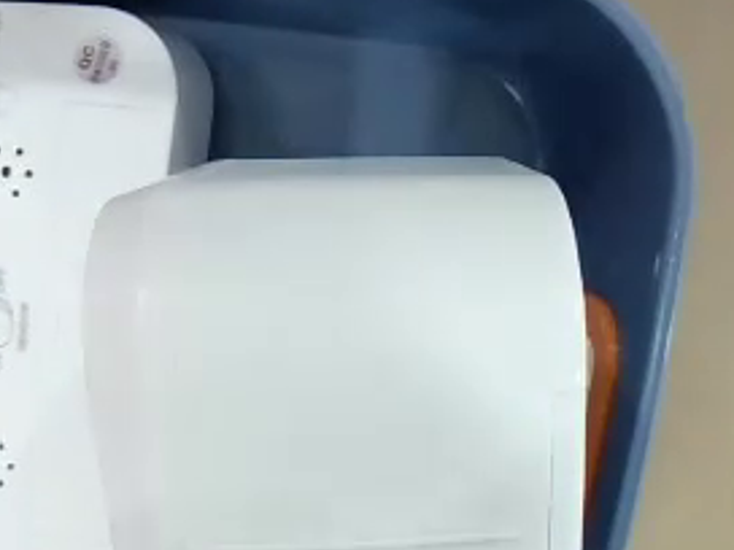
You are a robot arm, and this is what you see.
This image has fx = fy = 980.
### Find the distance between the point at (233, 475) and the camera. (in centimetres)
Roughly 8.5 centimetres

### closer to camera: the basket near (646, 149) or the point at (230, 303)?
The point at (230, 303)

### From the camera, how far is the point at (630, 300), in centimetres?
Roughly 17.7 centimetres

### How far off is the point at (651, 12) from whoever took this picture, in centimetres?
Roughly 25.1 centimetres

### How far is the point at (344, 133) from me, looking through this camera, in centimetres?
Roughly 24.9 centimetres

